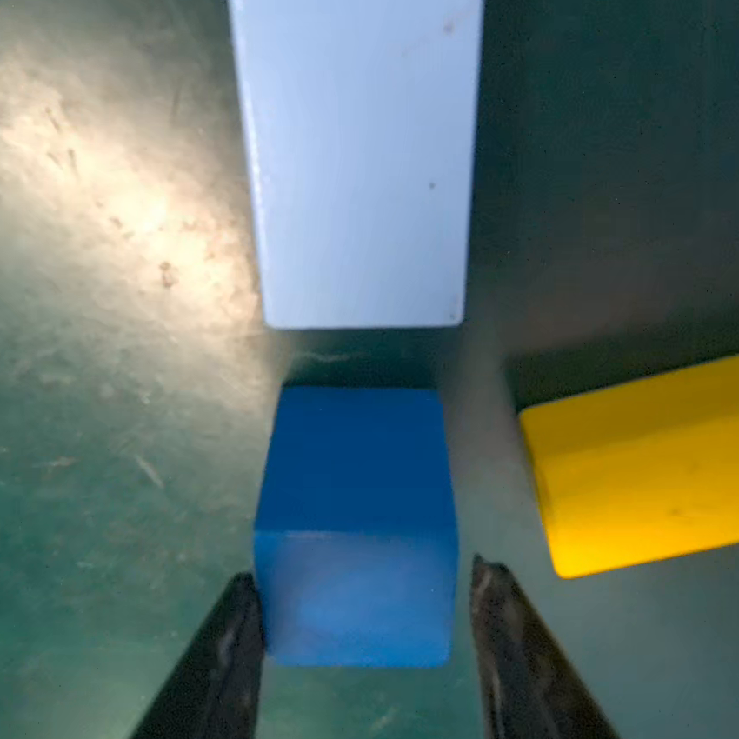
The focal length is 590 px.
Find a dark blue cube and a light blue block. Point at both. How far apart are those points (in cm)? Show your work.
Dark blue cube: pixel (356, 481), depth ~ 8.7 cm
Light blue block: pixel (356, 63), depth ~ 6.9 cm
Gap in the image plane ~ 5.1 cm
Depth gap = 8.7 - 6.9 = 1.8 cm
Straight-line distance = sqrt(gap in the image plane**2 + depth gap**2) = sqrt(5.1**2 + 1.8**2) = 5.4 cm
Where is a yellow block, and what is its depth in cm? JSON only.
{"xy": [717, 442], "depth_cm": 9.4}
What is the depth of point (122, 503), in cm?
11.6
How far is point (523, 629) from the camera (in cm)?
7.8
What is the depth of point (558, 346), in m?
0.101
